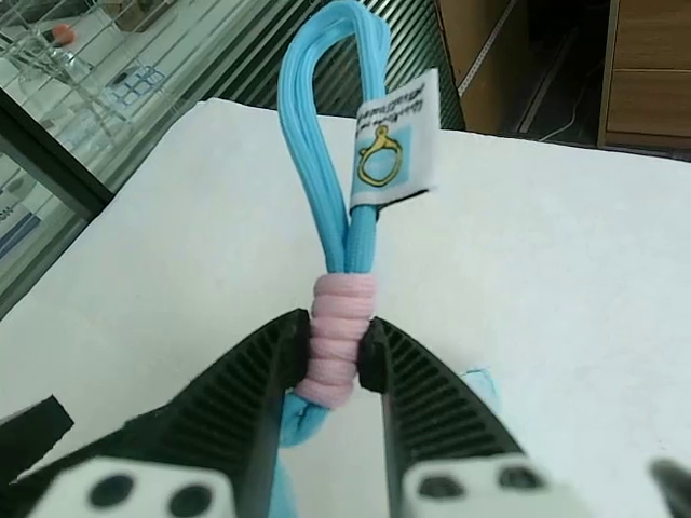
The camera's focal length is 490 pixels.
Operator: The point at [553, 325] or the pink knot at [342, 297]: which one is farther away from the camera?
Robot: The point at [553, 325]
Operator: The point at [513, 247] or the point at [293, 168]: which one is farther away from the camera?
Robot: The point at [293, 168]
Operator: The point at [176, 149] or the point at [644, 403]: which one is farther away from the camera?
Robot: The point at [176, 149]
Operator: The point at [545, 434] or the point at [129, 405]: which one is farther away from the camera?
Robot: The point at [129, 405]
